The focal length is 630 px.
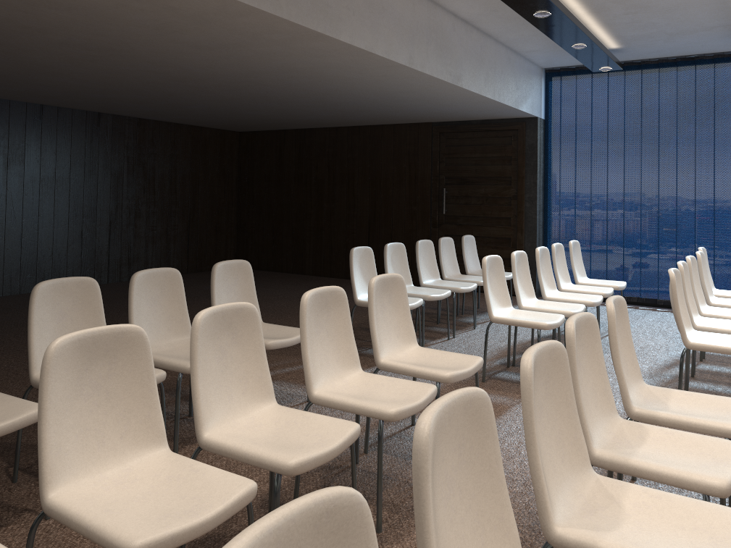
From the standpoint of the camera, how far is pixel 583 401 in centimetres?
246

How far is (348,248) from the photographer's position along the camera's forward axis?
10.2m

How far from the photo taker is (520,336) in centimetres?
632

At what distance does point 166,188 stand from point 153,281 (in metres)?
6.78

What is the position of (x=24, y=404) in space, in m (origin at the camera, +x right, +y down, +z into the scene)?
(-1.36, 0.51, 2.65)

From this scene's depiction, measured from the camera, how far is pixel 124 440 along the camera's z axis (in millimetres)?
2150

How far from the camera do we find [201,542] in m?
2.61

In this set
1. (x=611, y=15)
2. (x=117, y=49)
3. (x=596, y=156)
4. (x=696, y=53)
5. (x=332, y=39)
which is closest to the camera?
(x=332, y=39)

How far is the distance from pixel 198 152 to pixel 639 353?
7.54 m

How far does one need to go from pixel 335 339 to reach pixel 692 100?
659cm

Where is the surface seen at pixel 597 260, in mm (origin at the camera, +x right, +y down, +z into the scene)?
(3051, -187, 8432)

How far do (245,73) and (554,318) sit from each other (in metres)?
3.45

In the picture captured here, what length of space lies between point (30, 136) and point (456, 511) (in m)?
8.30

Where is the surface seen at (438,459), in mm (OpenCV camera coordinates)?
(154, 384, 1411)

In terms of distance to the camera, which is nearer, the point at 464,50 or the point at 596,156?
the point at 464,50

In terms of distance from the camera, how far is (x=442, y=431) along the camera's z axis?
141cm

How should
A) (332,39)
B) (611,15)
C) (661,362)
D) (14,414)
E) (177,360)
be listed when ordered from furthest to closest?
(611,15) → (661,362) → (332,39) → (177,360) → (14,414)

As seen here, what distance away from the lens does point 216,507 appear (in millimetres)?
1879

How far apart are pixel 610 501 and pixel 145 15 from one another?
3.63 m

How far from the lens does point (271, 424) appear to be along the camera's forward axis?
255 cm

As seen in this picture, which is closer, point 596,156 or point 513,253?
point 513,253

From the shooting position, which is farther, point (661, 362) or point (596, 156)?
point (596, 156)

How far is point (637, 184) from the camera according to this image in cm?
807
